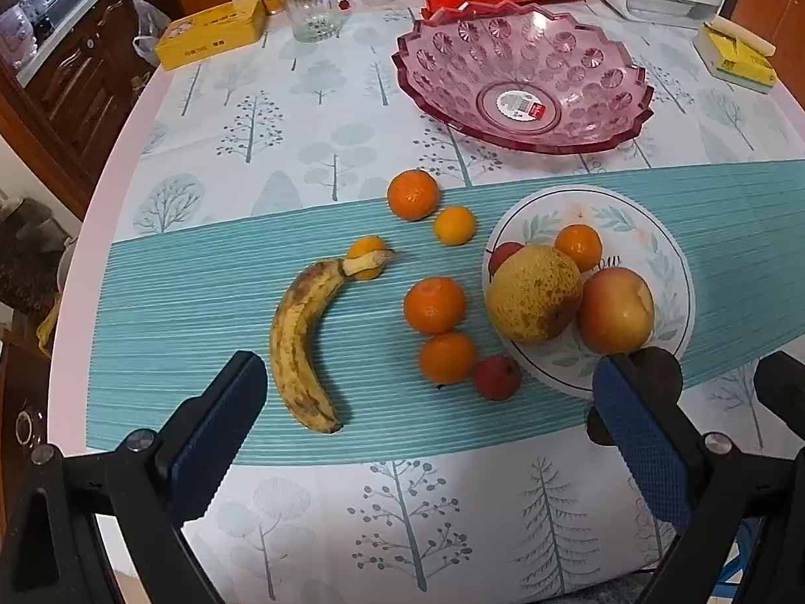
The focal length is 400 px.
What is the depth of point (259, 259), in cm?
34.5
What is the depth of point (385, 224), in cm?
35.9
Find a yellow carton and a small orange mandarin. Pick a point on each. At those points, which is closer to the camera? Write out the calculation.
Yellow carton: pixel (232, 25), depth ≈ 50.5 cm
Small orange mandarin: pixel (447, 356), depth ≈ 26.5 cm
Comparison: 26.5 < 50.5
Answer: small orange mandarin
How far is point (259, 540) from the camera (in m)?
0.223
